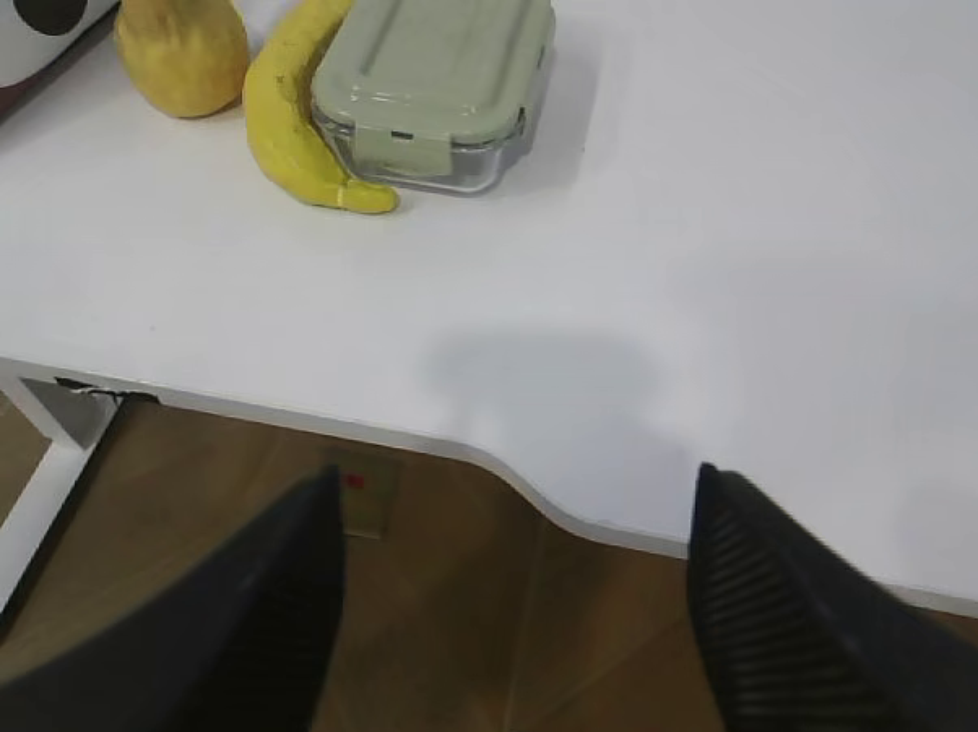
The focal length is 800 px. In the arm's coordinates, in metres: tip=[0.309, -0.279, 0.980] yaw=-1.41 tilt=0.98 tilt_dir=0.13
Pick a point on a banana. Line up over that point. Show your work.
Banana: pixel (301, 122)
Spot straight below the gripper: (486, 712)
Gap right in the picture ~ -0.093 m
Gap up in the picture ~ 0.266 m
Picture right, in the arm's axes = (cos(yaw), sin(yaw)) = (cos(-1.41), sin(-1.41)) = (0.160, -0.987)
Picture up, in the arm's axes = (-sin(yaw), cos(yaw)) = (0.987, 0.160)
Move = gap right * picture right + gap up * picture up = -0.093 * (0.160, -0.987) + 0.266 * (0.987, 0.160) = (0.248, 0.134) m
Goal = tip + move = (0.309, -0.279) + (0.248, 0.134) = (0.557, -0.145) m
Length of the move = sqrt(0.248**2 + 0.134**2) = 0.282 m
Already lined up (within 0.02 m)? 0.282 >= 0.02, so no
